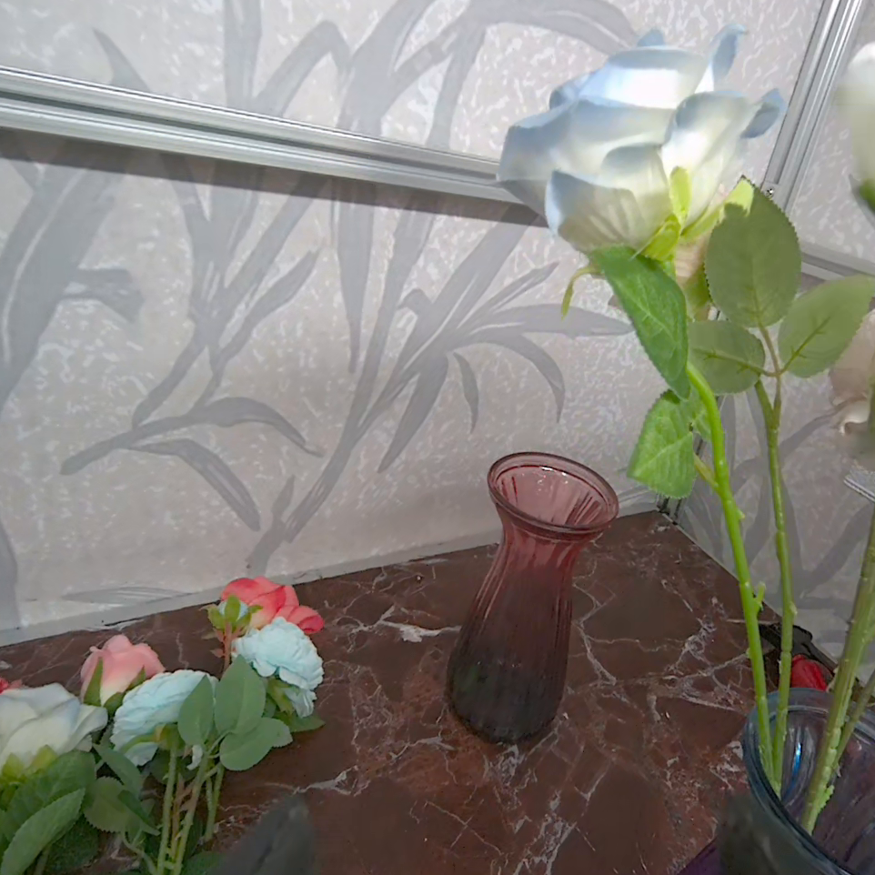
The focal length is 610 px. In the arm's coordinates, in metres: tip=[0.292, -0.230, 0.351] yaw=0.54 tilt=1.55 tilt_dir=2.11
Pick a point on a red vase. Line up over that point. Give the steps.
Red vase: at (502, 690)
Spot straight below the gripper: below the image
Error right in the image ≈ 0.053 m
Error up in the image ≈ 0.305 m
Image right, in the arm's axes = (cos(yaw), sin(yaw)) = (cos(0.54), sin(0.54)) = (0.858, 0.514)
Image up, in the arm's axes = (-sin(yaw), cos(yaw)) = (-0.514, 0.858)
Move = error right * image right + error up * image up = 0.053 * (0.858, 0.514) + 0.305 * (-0.514, 0.858) = (-0.111, 0.289) m
New position = tip + move = (0.292, -0.230) + (-0.111, 0.289) = (0.181, 0.059) m
Distance to move = sqrt((-0.111)^2 + 0.289^2) = 0.310 m
Already lined up (within 0.02 m)? 0.310 >= 0.02, so no
